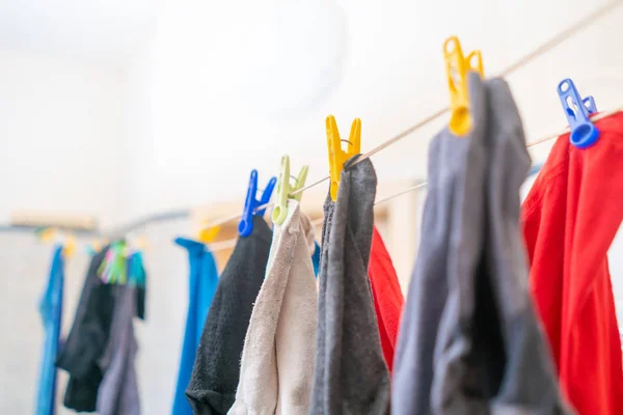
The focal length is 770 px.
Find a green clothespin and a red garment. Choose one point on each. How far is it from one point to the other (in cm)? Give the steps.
Green clothespin: at (287, 190), depth: about 84.9 cm
Red garment: at (385, 295), depth: about 79.1 cm
Gap across the image: about 15.0 cm
Depth gap = 84.9 - 79.1 = 5.8 cm
Straight-line distance = sqrt(gap across the image^2 + depth gap^2) = sqrt(15.0^2 + 5.8^2) = 16.1 cm
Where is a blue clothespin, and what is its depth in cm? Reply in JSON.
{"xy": [578, 114], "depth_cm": 65.5}
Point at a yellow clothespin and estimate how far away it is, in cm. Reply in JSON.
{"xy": [460, 83], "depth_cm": 60.8}
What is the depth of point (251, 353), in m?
0.778
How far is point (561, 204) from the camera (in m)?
0.672
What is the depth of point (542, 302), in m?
0.656
